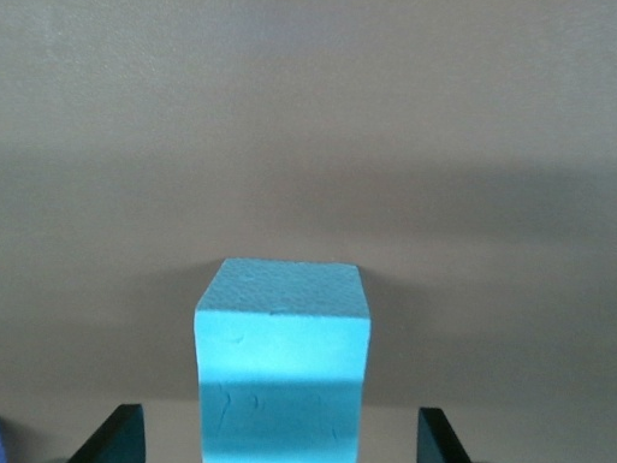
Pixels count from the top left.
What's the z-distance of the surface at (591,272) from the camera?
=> 20.8cm
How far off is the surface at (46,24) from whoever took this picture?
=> 18.9cm
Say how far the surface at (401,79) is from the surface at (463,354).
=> 12.9cm
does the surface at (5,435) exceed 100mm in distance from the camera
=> yes
